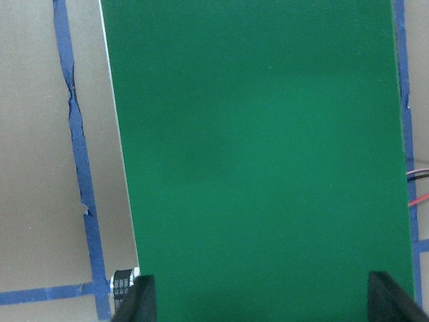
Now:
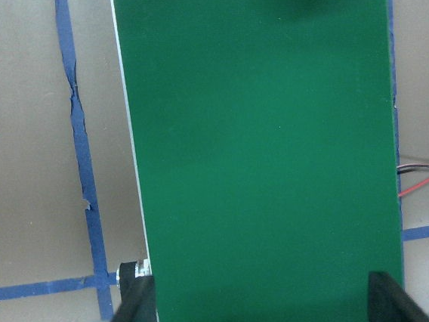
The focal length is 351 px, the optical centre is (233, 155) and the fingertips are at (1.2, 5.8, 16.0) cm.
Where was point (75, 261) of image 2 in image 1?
[74, 268]
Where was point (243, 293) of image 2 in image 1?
[244, 302]
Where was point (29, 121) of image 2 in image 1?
[28, 124]
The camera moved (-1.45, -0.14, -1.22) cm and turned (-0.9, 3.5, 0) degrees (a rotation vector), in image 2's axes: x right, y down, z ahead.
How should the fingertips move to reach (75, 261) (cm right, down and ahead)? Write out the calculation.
In image 1: (74, 268)
Lens distortion: small
Corrected for the turn = (74, 268) rotated by (0.9, -3.5, 0) degrees = (48, 265)
Disparity in x = 48 - 75 = -27 px
Pixels from centre = 48 - 233 = -185 px
Depth = (focal length · move right - pixels from centre · move ahead) / disparity = (351 · (-1.45) - (-185) · (-1.22)) / (-27) = (-508.95 - 225.7) / (-27) = -734.65 / (-27) = 27.2 cm
Right of the camera = (x - centre x) · depth / focal length = (75 - 233) · 27.2 / 351 = -12.2 cm
Down from the camera = (y - centre y) · depth / focal length = (261 - 155) · 27.2 / 351 = 8.2 cm
Offset = (right, down, depth) - fingertips = (-12.2, 8.2, 27.2) - (1.2, 5.8, 16.0) = (-13.4, 2.4, 11.2) cm
Would closing now pinch that exact spot? no
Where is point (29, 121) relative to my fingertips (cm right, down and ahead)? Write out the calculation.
In image 1: (28, 124)
Lens distortion: small
Corrected for the turn = (28, 124) rotated by (0.9, -3.5, 0) degrees = (-2, 117)
Disparity in x = -2 - 29 = -31 px
Pixels from centre = -2 - 233 = -235 px
Depth = (focal length · move right - pixels from centre · move ahead) / disparity = (351 · (-1.45) - (-235) · (-1.22)) / (-31) = (-508.95 - 286.7) / (-31) = -795.65 / (-31) = 25.7 cm
Right of the camera = (x - centre x) · depth / focal length = (29 - 233) · 25.7 / 351 = -14.9 cm
Down from the camera = (y - centre y) · depth / focal length = (121 - 155) · 25.7 / 351 = -2.5 cm
Offset = (right, down, depth) - fingertips = (-14.9, -2.5, 25.7) - (1.2, 5.8, 16.0) = (-16.1, -8.3, 9.7) cm
Would closing now pinch that exact spot? no
